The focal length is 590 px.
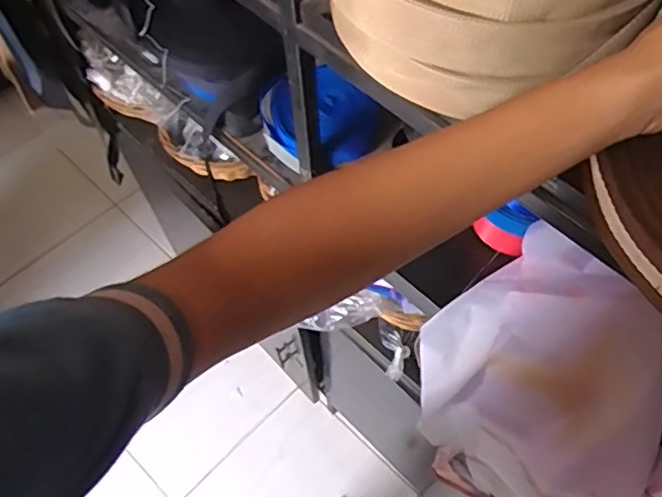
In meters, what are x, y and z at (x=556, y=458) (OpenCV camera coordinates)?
(0.213, 0.199, 0.540)

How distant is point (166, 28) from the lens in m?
0.732

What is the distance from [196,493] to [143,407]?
49.69 inches

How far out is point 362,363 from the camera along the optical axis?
147.7cm

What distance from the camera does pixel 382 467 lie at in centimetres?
139.8

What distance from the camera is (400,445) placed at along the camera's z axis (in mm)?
1398

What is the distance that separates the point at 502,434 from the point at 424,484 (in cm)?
86.9

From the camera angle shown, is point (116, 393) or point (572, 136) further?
point (572, 136)

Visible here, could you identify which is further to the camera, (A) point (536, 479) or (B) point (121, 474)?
(B) point (121, 474)

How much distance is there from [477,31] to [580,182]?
0.364ft

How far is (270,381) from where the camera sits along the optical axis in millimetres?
1490

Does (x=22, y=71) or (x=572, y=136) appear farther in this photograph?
(x=22, y=71)

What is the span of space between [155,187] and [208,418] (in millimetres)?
585

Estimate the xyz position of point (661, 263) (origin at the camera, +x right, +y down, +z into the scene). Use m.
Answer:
(0.174, 0.008, 0.298)

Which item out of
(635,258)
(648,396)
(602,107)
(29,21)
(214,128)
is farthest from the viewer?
(29,21)

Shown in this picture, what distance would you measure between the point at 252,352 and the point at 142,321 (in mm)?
1228

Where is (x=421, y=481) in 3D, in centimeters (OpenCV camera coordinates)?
(21.7, 55.8, 139.6)

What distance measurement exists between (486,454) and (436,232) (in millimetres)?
403

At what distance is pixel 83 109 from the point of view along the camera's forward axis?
1.070 meters

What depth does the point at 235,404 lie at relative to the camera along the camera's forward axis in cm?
147.9

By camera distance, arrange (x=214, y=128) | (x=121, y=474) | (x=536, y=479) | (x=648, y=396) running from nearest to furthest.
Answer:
(x=648, y=396)
(x=536, y=479)
(x=214, y=128)
(x=121, y=474)

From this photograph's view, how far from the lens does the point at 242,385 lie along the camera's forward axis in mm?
1485

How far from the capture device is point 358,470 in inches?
54.99
